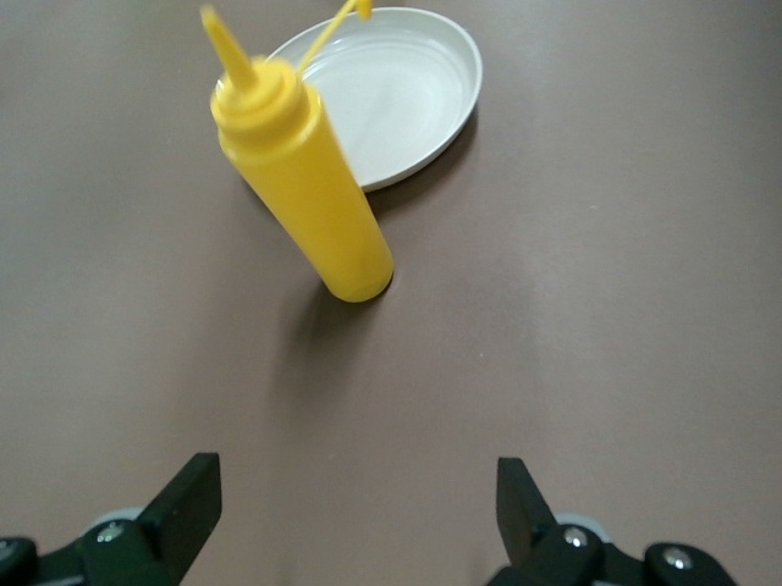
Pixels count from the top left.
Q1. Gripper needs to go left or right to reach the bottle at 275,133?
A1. left

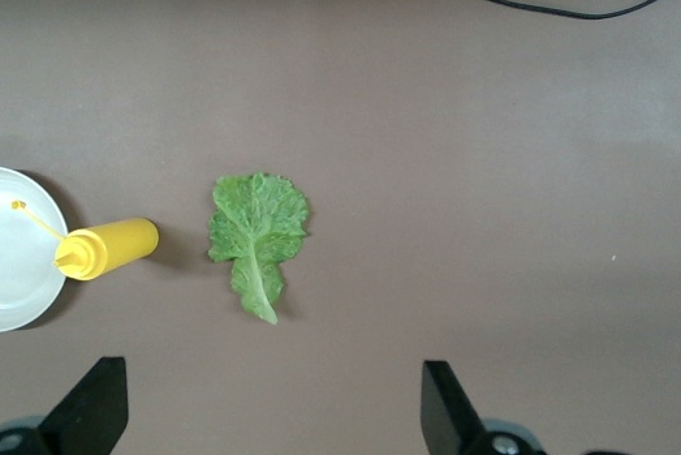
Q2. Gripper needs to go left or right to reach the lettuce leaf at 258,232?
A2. left

